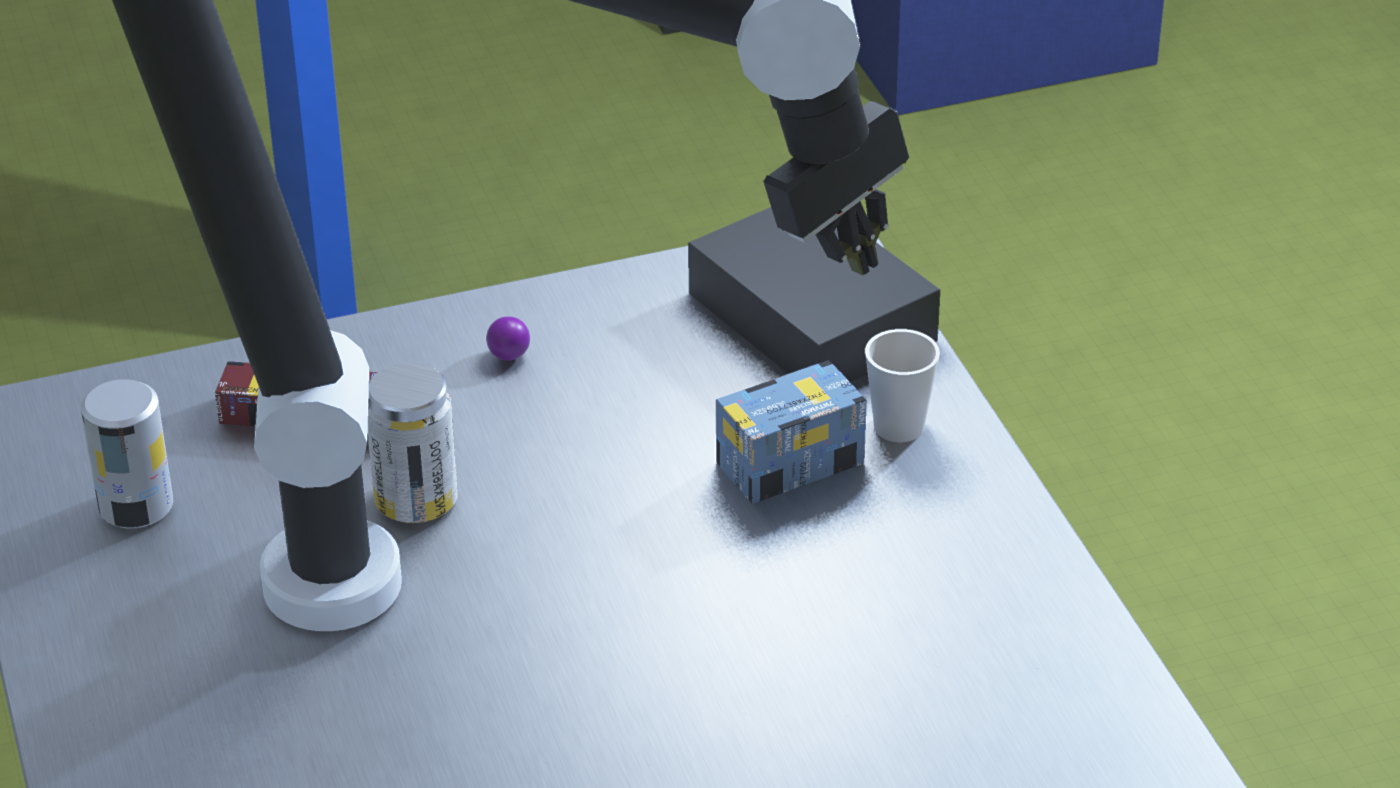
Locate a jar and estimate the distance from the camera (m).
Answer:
(411, 443), 2.551 m

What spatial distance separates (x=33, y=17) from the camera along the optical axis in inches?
194.13

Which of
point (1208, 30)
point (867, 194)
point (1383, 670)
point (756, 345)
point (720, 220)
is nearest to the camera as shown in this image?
point (867, 194)

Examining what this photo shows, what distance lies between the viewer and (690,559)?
101.36 inches

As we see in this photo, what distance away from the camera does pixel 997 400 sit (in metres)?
4.11

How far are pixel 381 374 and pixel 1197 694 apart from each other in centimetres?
145.4

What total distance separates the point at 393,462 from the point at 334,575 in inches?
4.91

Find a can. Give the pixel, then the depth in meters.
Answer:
(127,453), 2.554 meters

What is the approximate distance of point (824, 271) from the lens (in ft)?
9.19

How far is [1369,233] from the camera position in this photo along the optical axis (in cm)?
441.8

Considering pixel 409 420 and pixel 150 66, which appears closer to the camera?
pixel 150 66

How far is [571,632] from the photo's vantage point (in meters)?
2.50

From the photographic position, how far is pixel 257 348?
2349mm

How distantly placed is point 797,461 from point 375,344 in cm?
45.2

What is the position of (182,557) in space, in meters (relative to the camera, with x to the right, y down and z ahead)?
(-0.451, 0.143, 2.581)

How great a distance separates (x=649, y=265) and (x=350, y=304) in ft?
4.39

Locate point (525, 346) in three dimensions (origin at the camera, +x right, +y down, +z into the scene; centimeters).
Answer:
(-16.4, -4.5, 278.1)

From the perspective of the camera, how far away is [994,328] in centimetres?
424.1

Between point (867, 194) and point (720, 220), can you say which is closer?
point (867, 194)
